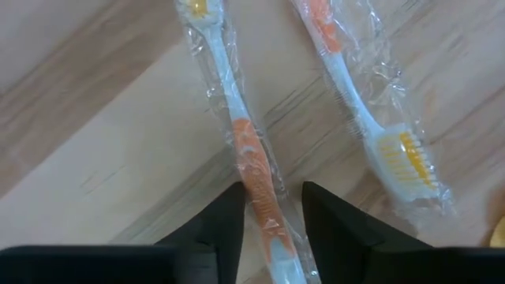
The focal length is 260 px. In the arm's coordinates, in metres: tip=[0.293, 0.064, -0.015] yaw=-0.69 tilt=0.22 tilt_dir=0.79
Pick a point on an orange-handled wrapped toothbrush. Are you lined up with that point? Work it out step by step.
Orange-handled wrapped toothbrush: pixel (248, 150)
Going straight down, the gripper lands at: (277, 189)
Offset right in the image ≈ -0.012 m
Offset up in the image ≈ 0.018 m
Image right, in the arm's axes = (cos(yaw), sin(yaw)) = (cos(-0.69), sin(-0.69)) = (0.771, -0.637)
Image up, in the arm's axes = (-sin(yaw), cos(yaw)) = (0.637, 0.771)
Move = offset right · image right + offset up · image up = -0.012 · (0.771, -0.637) + 0.018 · (0.637, 0.771) = (0.002, 0.022) m
Target = tip + move = (0.293, 0.064) + (0.002, 0.022) = (0.295, 0.086) m
Distance to move = √(0.002² + 0.022²) = 0.022 m
Lined up (within 0.02 m)? 0.022 ≥ 0.02, so no
